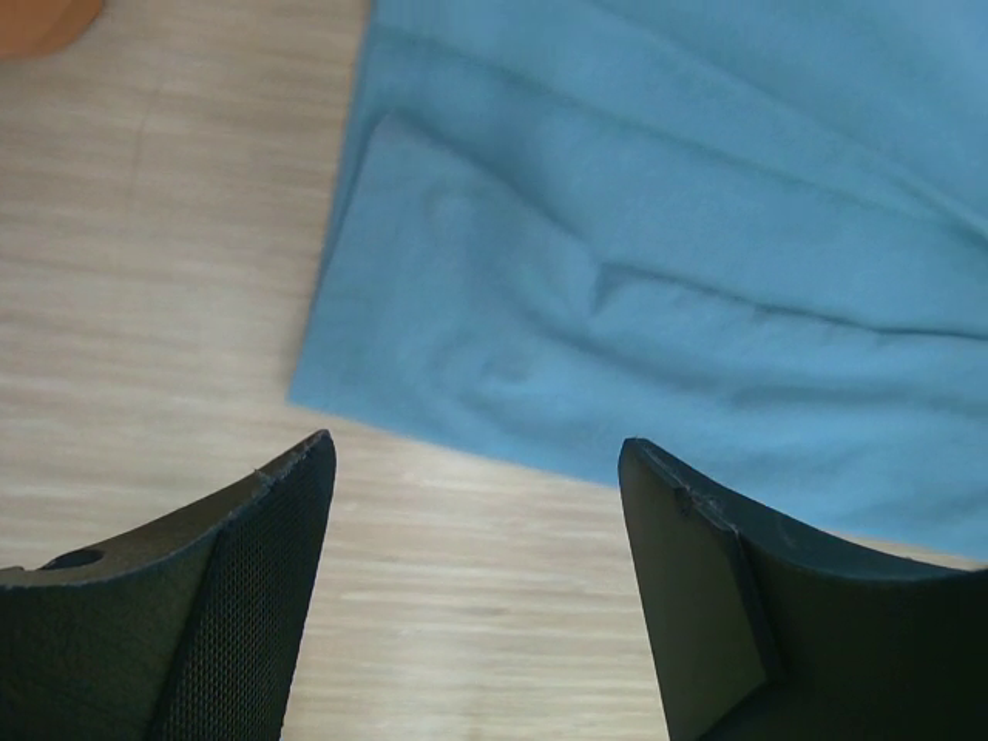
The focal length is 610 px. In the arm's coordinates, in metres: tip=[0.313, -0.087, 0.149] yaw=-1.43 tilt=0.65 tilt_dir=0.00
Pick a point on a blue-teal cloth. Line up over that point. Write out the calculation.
Blue-teal cloth: pixel (684, 224)
Where the gripper would land: (452, 346)
Gap right in the picture ≈ 0.107 m
Gap up in the picture ≈ 0.056 m
Picture right, in the arm's axes = (cos(yaw), sin(yaw)) = (cos(-1.43), sin(-1.43)) = (0.140, -0.990)
Picture up, in the arm's axes = (-sin(yaw), cos(yaw)) = (0.990, 0.140)
Move = gap right · picture right + gap up · picture up = 0.107 · (0.140, -0.990) + 0.056 · (0.990, 0.140) = (0.070, -0.098) m
Goal = tip + move = (0.313, -0.087) + (0.070, -0.098) = (0.383, -0.185) m
Length of the move = √(0.070² + (-0.098)²) = 0.120 m
Already lined up (within 0.02 m)? 0.120 ≥ 0.02, so no
